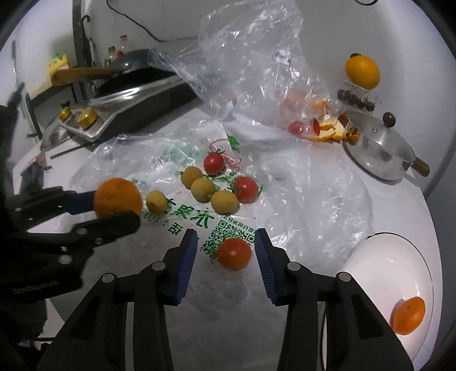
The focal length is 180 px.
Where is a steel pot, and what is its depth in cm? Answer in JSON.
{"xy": [372, 143], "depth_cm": 20.0}
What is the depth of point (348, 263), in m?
0.11
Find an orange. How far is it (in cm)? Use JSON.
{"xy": [116, 195], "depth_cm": 11.5}
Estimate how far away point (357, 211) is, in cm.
12.3
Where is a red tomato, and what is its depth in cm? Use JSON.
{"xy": [235, 252], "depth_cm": 13.4}
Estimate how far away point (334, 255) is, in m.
0.11
